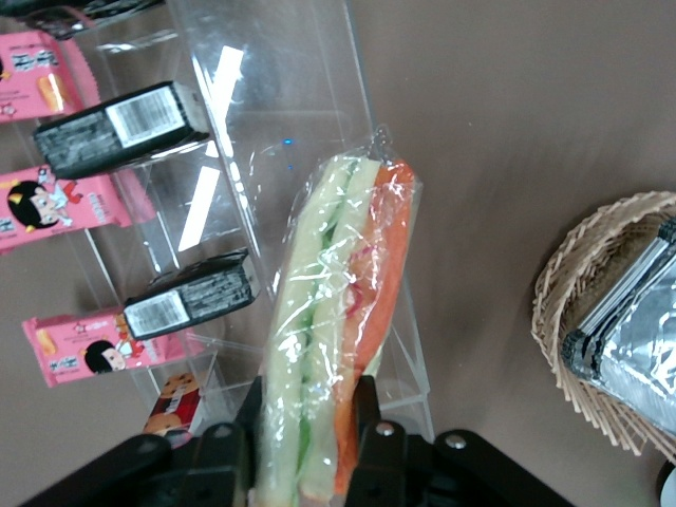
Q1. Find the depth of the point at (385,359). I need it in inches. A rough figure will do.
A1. 15 inches.

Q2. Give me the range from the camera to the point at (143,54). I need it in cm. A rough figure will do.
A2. Maybe 31 centimeters.

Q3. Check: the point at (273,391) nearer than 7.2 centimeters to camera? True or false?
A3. False.

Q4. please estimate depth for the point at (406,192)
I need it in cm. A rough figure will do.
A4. Looks like 16 centimeters.

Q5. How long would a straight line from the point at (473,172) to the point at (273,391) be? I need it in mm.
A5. My estimate is 291 millimeters.

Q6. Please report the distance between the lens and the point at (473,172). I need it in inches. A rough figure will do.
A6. Somewhere near 14 inches.

